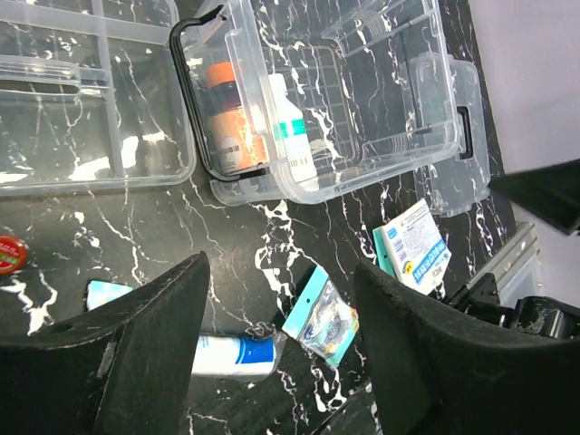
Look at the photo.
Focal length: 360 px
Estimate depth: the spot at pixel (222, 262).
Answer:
Maybe 12.9 in.
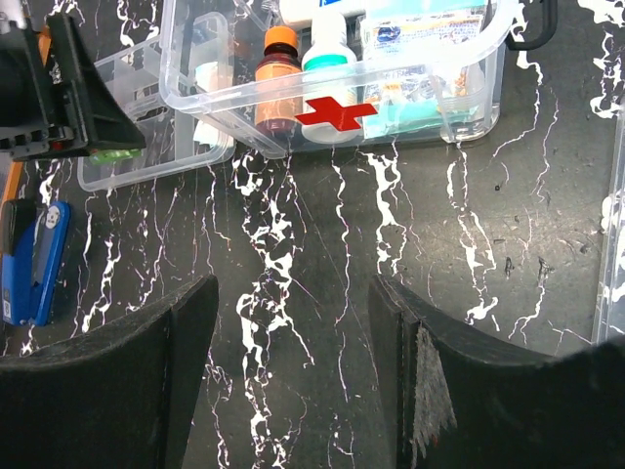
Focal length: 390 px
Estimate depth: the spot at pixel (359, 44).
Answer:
Maybe 13.2 in.
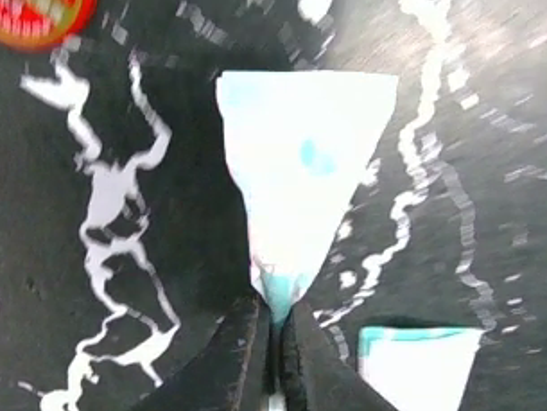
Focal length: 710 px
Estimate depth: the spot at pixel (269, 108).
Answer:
Maybe 4.7 in.
